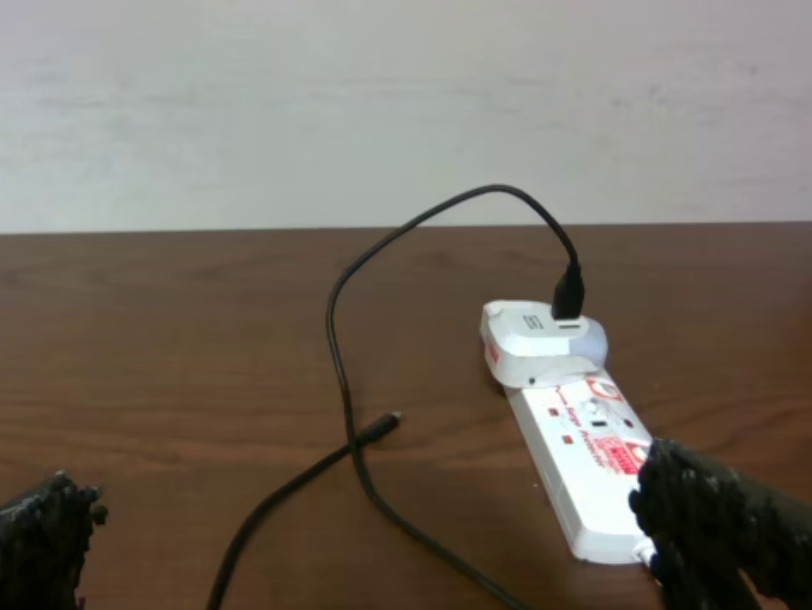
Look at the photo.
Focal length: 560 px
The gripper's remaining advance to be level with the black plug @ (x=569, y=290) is 239 mm.
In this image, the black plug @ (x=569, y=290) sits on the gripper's right.
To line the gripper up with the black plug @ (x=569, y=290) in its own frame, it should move 137 mm to the right and 60 mm down.
